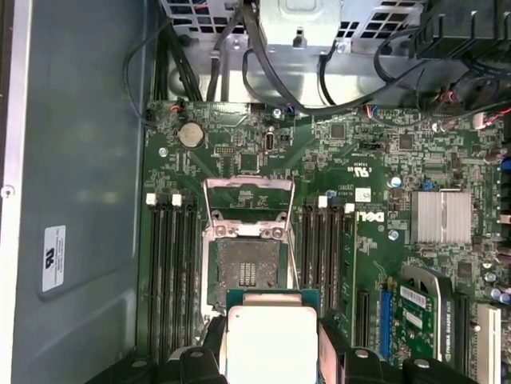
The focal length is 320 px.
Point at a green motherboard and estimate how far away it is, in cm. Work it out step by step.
Location: (352, 172)
Edge pixels: (141, 229), (493, 239)
Span in the image = √((493 − 141)² + (239 − 229)²) = 352 px
True span ≈ 29.6 cm
Distance from the camera = focal length × true span / span in the image = 320 × 29.6 / 352 = 26.9 cm
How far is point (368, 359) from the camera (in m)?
0.11
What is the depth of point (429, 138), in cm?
26.7
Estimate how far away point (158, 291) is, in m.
0.26
